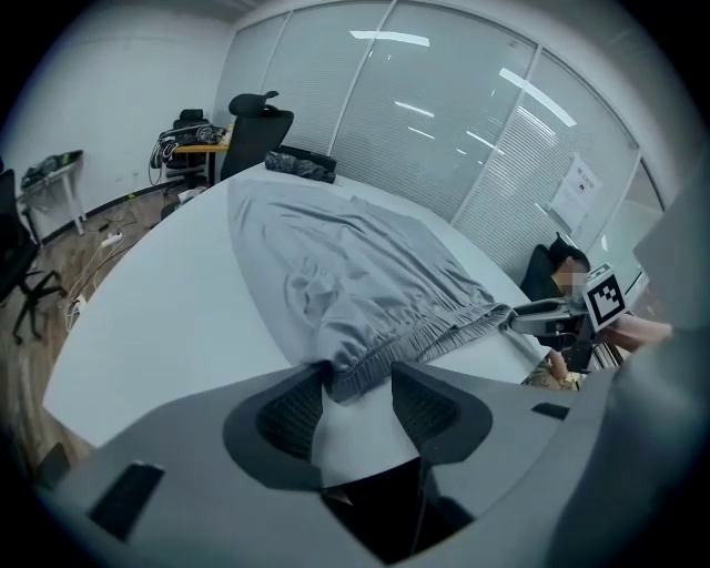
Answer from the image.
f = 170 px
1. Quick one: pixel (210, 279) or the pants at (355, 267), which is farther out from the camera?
pants at (355, 267)
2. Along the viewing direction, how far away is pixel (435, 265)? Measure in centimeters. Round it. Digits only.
29
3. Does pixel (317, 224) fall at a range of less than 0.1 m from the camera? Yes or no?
no
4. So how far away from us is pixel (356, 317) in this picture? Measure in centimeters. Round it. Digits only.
13
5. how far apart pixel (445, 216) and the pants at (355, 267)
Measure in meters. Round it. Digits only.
1.16
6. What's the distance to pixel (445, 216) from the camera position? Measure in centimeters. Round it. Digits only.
106
